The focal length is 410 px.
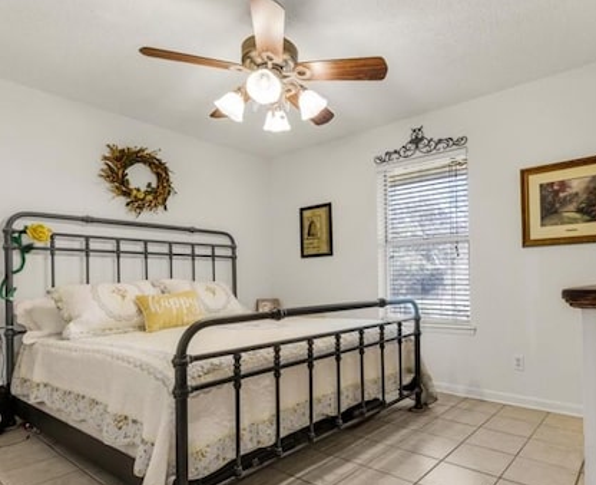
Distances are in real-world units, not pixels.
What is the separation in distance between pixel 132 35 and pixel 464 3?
1882mm

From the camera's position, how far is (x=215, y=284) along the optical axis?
362 centimetres

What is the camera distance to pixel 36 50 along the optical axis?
2746 millimetres

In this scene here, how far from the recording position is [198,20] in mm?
2355

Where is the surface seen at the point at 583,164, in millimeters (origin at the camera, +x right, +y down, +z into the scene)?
(1996, -535, 2784)

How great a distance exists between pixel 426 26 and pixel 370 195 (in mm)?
1770

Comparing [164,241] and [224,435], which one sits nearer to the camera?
[224,435]

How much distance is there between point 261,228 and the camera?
15.8 feet

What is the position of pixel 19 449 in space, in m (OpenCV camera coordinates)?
(-1.69, 1.27, 2.51)

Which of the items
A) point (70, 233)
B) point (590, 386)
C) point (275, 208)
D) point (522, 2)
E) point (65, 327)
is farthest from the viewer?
point (275, 208)

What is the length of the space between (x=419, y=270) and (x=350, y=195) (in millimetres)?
1028

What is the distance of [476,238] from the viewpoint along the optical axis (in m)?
3.30

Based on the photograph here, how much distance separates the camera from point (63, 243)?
3313 millimetres

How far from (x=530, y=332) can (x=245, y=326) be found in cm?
213

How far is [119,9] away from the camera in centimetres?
231

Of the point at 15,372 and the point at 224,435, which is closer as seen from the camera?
the point at 224,435

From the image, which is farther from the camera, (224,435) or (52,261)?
(52,261)

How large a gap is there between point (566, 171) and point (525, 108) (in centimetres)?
60

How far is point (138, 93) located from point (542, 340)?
3.59 m

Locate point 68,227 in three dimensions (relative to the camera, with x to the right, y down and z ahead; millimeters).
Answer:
(-1800, -103, 3344)

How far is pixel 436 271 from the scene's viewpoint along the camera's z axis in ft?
11.8

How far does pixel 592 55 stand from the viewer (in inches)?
106

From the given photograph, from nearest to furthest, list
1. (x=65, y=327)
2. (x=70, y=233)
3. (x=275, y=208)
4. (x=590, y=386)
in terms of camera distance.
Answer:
(x=590, y=386) → (x=65, y=327) → (x=70, y=233) → (x=275, y=208)
